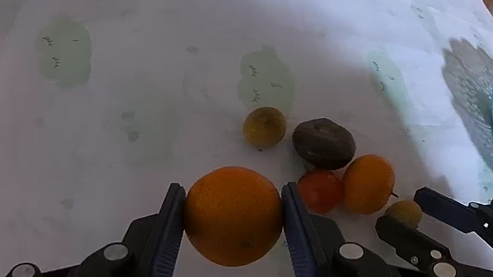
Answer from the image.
Operator: Compare the orange at 232,206 with the small yellow fruit at 263,129: which one is closer to the camera?
Robot: orange
Operator: Width of the dark brown fruit at 320,141 please. [cm] Leave out the unit.
Robot: 4.1
Operator: Would a 6.1 centimeters slot accommodate the small yellow fruit at 263,129 widthwise? True or false?
Robot: true
